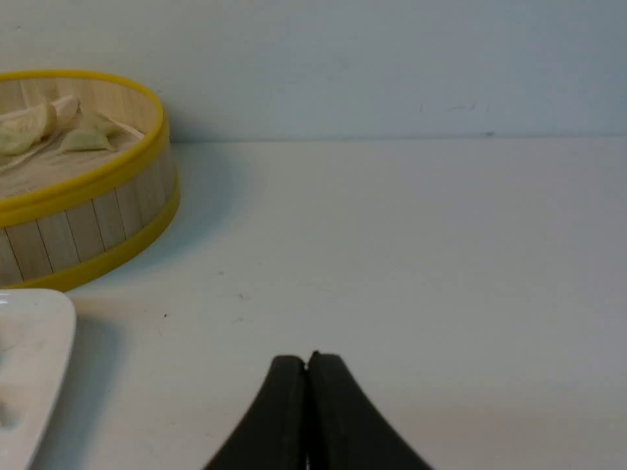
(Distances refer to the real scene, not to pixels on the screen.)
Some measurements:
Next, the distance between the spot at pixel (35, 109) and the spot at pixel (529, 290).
The distance is about 16.5 in.
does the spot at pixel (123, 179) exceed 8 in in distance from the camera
yes
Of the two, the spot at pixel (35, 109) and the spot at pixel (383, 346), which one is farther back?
My answer is the spot at pixel (35, 109).
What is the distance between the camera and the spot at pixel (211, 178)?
Maybe 19.8 in.
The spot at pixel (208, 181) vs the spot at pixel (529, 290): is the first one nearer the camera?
no
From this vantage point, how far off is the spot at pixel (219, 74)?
Close to 21.1 in.
